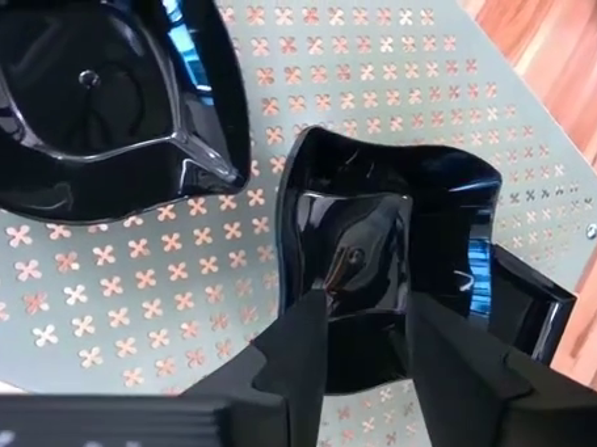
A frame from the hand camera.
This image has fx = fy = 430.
How much farther forward along the approach axis is the leaf-shaped black dish at column 80, row 119 than the fingertips (cm)?
about 2.9 centimeters
right of the claw: the leaf-shaped black dish at column 80, row 119? (yes/no)
no
up/down in my cam frame to face the leaf-shaped black dish at column 80, row 119
up
